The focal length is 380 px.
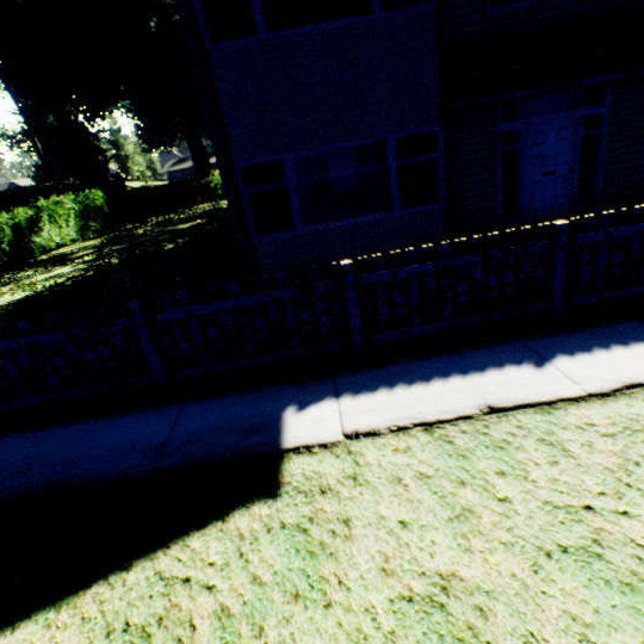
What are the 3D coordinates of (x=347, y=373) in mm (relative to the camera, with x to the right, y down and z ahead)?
(303, 587, 4481)

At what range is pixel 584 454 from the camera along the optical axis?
2.94m

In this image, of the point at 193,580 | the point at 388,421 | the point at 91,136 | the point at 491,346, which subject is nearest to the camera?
the point at 193,580

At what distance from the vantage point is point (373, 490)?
9.79 ft

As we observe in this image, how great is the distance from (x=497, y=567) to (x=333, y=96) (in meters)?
7.32

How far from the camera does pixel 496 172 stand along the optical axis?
8762 millimetres

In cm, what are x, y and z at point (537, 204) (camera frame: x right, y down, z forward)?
(527, -289, 918)

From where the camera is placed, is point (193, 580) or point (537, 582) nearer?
point (537, 582)

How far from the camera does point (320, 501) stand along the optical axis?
9.78 feet

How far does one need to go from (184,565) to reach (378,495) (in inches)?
56.3

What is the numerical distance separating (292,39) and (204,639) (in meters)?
8.02

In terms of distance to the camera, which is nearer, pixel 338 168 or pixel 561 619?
pixel 561 619

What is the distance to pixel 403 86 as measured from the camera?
22.7 feet

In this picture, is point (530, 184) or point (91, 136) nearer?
point (530, 184)

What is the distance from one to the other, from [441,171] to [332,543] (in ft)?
23.4

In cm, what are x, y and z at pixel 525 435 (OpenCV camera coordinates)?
(167, 92, 320)

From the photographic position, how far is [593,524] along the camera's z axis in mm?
2482

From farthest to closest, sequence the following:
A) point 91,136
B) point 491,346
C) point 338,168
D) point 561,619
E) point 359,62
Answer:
point 91,136 > point 338,168 > point 359,62 > point 491,346 > point 561,619

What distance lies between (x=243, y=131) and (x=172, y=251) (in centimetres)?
778

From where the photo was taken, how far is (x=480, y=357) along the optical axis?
433 centimetres

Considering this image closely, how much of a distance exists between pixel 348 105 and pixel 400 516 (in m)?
6.90

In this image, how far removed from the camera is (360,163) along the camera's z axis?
17773 mm

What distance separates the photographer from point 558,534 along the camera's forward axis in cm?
246
